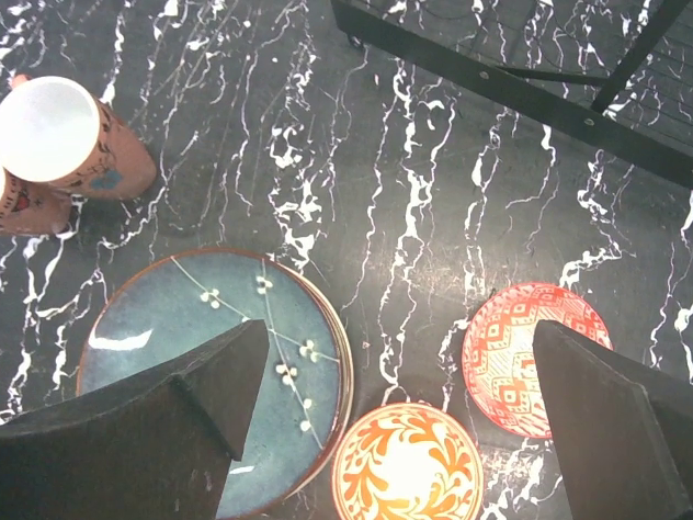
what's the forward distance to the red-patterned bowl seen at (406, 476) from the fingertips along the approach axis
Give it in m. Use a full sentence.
The approach depth from the fingertips to the red-patterned bowl seen at (406, 476) is about 0.039 m.
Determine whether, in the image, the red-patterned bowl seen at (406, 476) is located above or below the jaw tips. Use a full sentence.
The red-patterned bowl seen at (406, 476) appears below the jaw tips in the image.
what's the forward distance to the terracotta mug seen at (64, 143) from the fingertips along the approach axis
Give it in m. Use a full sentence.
The approach depth from the fingertips to the terracotta mug seen at (64, 143) is about 0.220 m.
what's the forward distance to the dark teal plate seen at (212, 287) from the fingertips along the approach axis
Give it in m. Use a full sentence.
The approach depth from the fingertips to the dark teal plate seen at (212, 287) is about 0.160 m.
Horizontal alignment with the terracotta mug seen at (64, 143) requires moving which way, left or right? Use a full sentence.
To line up with the terracotta mug seen at (64, 143), the gripper must shift left.
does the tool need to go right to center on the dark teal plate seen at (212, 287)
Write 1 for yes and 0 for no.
0
